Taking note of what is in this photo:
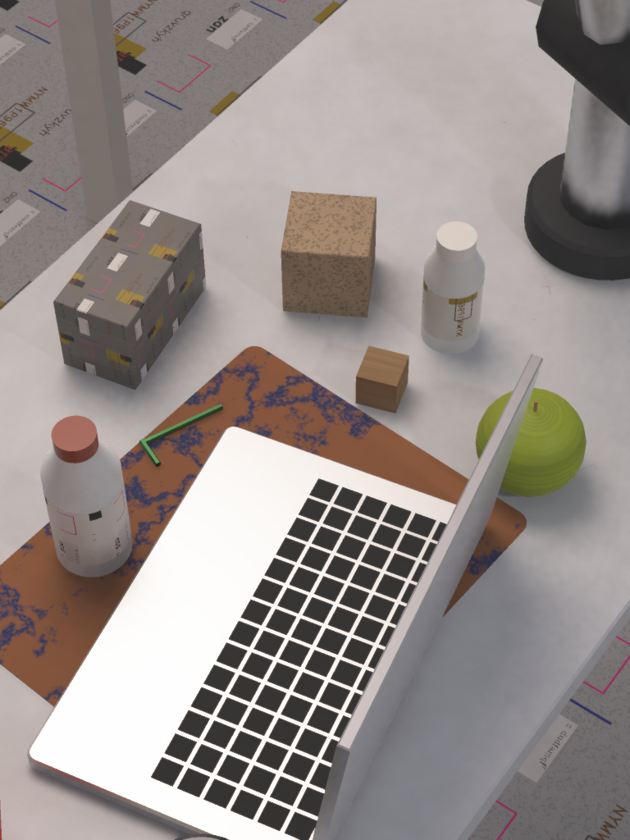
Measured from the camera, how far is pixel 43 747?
1.187 meters

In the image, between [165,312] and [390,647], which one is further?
[165,312]

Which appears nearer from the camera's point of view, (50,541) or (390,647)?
(390,647)

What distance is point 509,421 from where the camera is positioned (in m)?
1.119

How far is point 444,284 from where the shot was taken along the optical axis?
4.443 feet

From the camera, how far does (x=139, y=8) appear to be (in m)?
3.155

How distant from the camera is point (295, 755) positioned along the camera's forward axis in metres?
1.180

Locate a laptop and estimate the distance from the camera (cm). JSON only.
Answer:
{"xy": [269, 639], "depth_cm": 123.6}

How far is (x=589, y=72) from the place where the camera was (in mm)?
1322

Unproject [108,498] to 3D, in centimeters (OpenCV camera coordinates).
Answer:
(-13.9, 5.3, 122.5)

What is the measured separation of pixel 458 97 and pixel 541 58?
92mm

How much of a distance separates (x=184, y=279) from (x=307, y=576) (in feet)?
0.909

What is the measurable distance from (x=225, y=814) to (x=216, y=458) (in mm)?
285

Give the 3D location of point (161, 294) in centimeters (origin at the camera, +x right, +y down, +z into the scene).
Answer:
(-11.6, -9.5, 137.5)

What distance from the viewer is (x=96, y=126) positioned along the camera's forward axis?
104.23 inches

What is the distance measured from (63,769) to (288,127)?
63.8cm

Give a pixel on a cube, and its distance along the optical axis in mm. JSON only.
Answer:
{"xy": [381, 379], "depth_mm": 1355}

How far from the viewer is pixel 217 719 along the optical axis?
3.933 ft

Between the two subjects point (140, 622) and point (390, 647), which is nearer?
point (390, 647)
